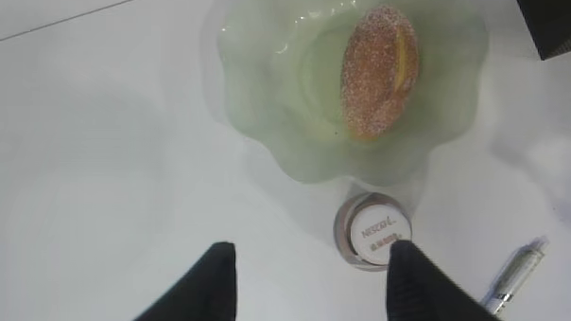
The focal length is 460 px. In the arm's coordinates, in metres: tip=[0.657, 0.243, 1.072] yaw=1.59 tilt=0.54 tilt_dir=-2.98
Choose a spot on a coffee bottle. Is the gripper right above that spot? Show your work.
Coffee bottle: pixel (373, 230)
Where the gripper would land: (331, 245)
Gap right in the picture ≈ 0.025 m
Gap up in the picture ≈ 0.011 m
Picture right, in the arm's axes = (cos(yaw), sin(yaw)) = (cos(1.59), sin(1.59)) = (-0.019, 1.000)
Picture up, in the arm's axes = (-sin(yaw), cos(yaw)) = (-1.000, -0.019)
Move = gap right × picture right + gap up × picture up = 0.025 × (-0.019, 1.000) + 0.011 × (-1.000, -0.019) = (-0.011, 0.025) m
New position = tip + move = (0.657, 0.243) + (-0.011, 0.025) = (0.646, 0.268) m
Length of the move = √((-0.011)² + 0.025²) = 0.027 m
Lined up (within 0.02 m)? 0.027 ≥ 0.02, so no
